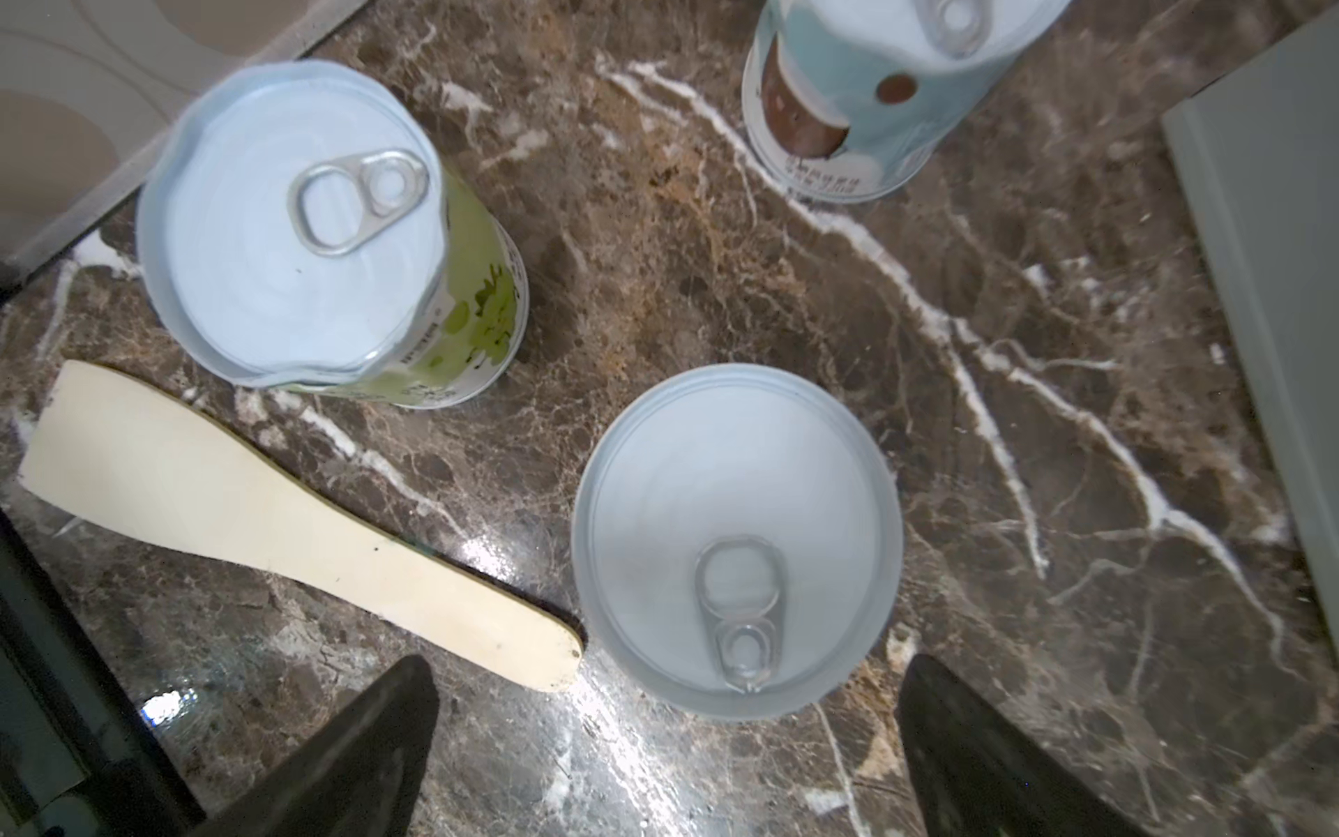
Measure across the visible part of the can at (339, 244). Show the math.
True size ≈ 7.3 cm
Endpoints: (197, 360), (442, 162)
Size in the image = √((442 - 197)² + (360 - 162)²) = 315 px
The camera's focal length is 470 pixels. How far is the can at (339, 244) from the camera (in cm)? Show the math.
Depth = focal length · true size / size in the image = 470 · 7.3 / 315 = 10.9 cm
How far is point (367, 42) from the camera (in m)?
0.176
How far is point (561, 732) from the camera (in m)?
0.167
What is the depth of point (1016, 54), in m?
0.114
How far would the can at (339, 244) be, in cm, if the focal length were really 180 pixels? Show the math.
Depth = focal length · true size / size in the image = 180 · 7.3 / 315 = 4.2 cm
